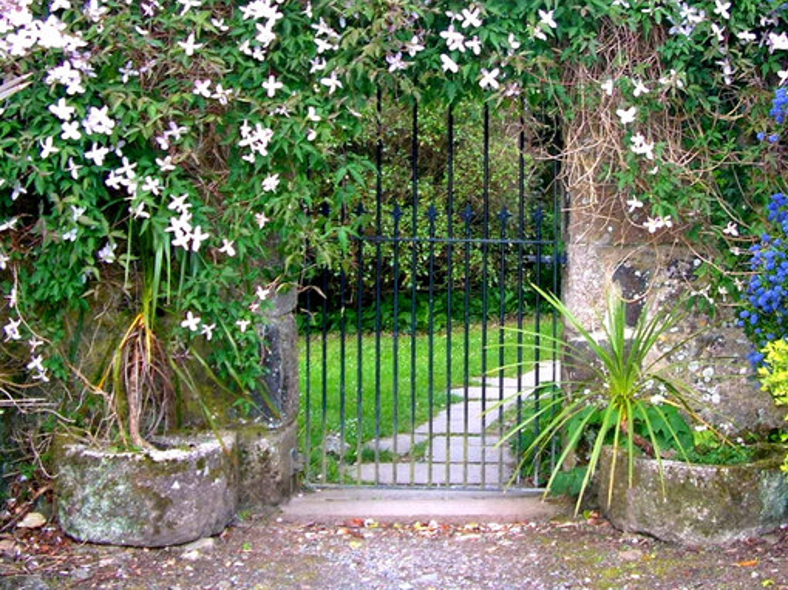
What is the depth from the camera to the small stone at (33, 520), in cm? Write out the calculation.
Edges: (16, 524), (46, 519)
True span across the view ≈ 13.2 cm
Span in pixels = √((46 − 16)² + (524 − 519)²) = 30 px
Focal length ≈ 1040 px
Distance from the camera = focal length × true span ÷ span in pixels = 1040 × 13.2 ÷ 30 = 457.6 cm
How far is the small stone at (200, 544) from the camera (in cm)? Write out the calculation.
Edges: (182, 547), (214, 543)
True span across the view ≈ 13.7 cm
Span in pixels = √((214 − 182)² + (547 − 543)²) = 32 px
Distance from the camera = focal length × true span ÷ span in pixels = 1040 × 13.7 ÷ 32 = 445.2 cm
